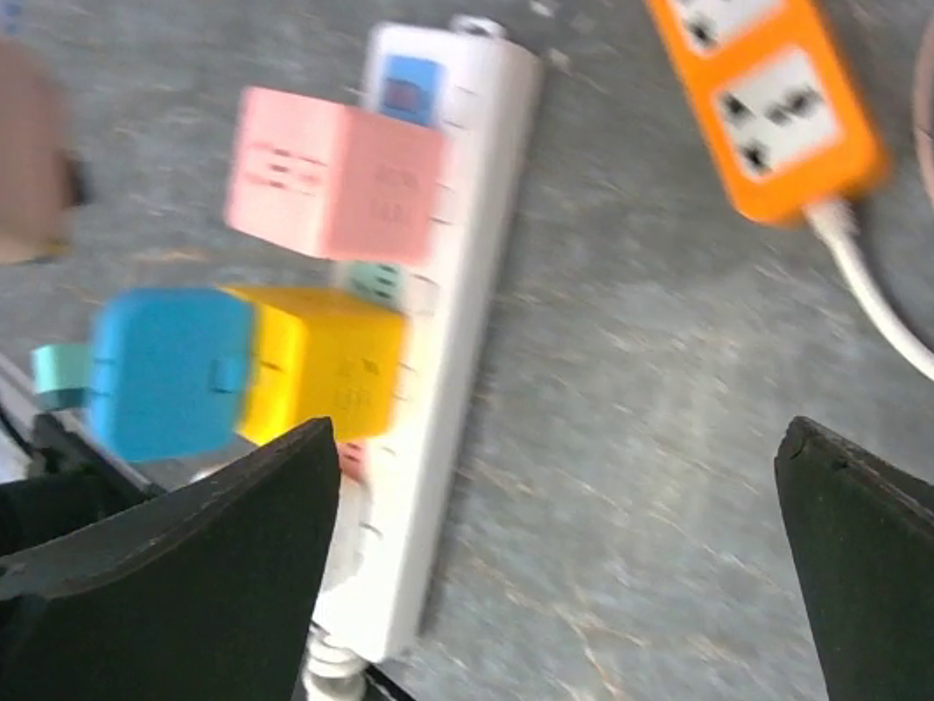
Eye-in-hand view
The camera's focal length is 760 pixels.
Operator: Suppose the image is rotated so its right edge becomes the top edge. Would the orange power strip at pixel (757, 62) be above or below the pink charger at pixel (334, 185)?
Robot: above
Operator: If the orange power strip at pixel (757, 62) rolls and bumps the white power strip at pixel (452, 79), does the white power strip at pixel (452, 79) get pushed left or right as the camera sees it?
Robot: left
